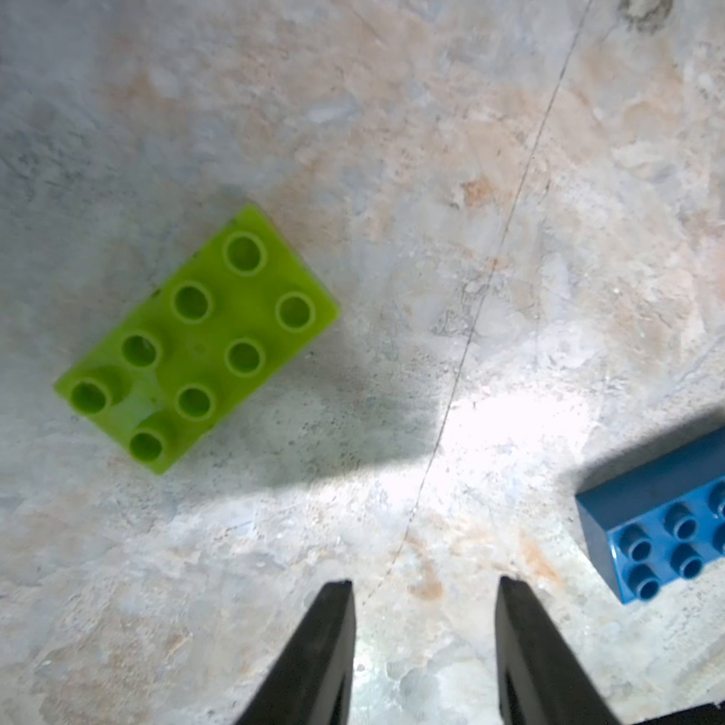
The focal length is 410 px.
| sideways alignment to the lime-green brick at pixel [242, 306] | left by 4.3cm |
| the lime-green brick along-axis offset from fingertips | 3.1cm |
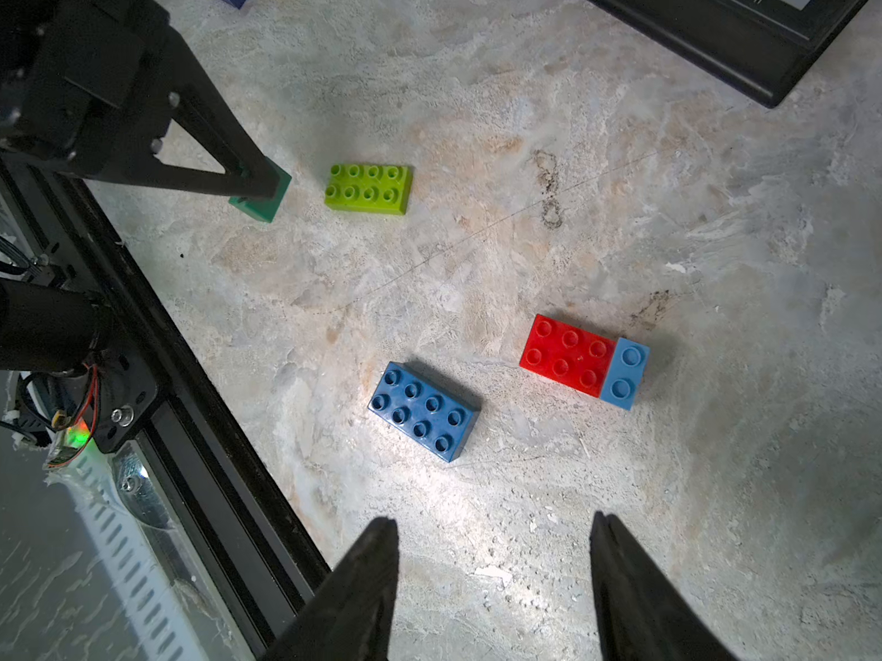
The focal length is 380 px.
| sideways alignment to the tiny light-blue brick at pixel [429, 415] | left by 3.4cm |
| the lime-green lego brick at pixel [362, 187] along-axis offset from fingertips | 22.1cm |
